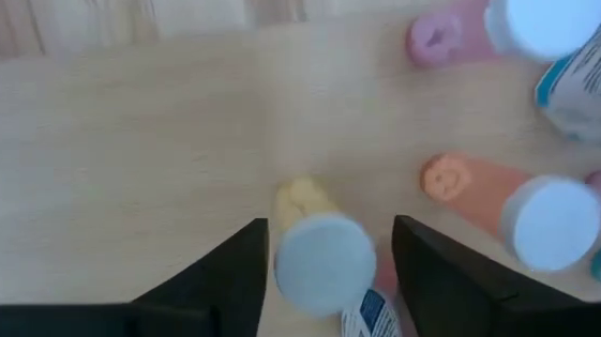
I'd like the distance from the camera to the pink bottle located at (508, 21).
3.2 in
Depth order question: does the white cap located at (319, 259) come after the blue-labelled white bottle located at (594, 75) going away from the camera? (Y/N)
N
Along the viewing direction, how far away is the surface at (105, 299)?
5.8 in
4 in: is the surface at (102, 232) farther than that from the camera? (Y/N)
Y
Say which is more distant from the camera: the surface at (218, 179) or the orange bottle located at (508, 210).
The surface at (218, 179)
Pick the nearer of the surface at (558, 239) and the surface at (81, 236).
The surface at (558, 239)
